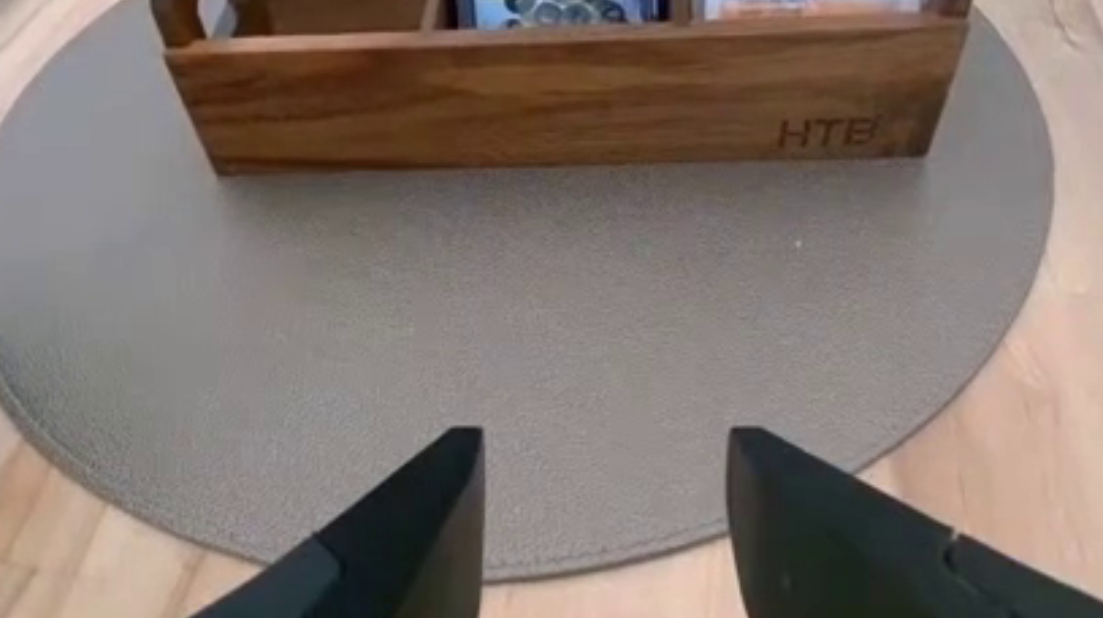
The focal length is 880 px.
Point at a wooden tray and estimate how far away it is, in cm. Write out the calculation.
Location: (345, 85)
Opposite edges: (164, 37), (966, 25)
Size in pixels = √((966 − 164)² + (37 − 25)²) = 802 px
Physical size ≈ 23.8 cm
Distance from the camera = focal length × physical size ÷ size in pixels = 880 × 23.8 ÷ 802 = 26.1 cm
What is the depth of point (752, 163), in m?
0.288
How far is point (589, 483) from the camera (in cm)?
21.7
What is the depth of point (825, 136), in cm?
28.0
